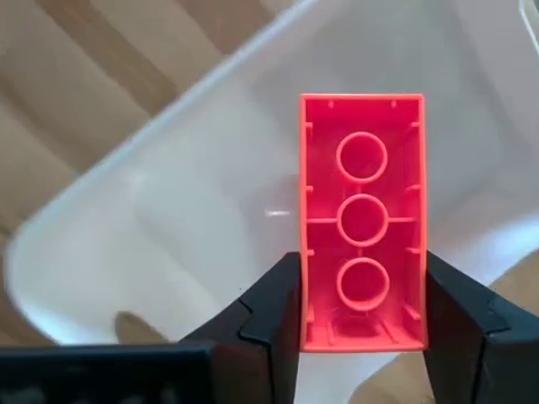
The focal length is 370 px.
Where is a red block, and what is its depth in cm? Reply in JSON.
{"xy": [361, 215], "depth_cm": 9.4}
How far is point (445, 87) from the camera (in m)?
0.19
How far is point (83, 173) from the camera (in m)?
0.17
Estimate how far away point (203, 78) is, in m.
0.17
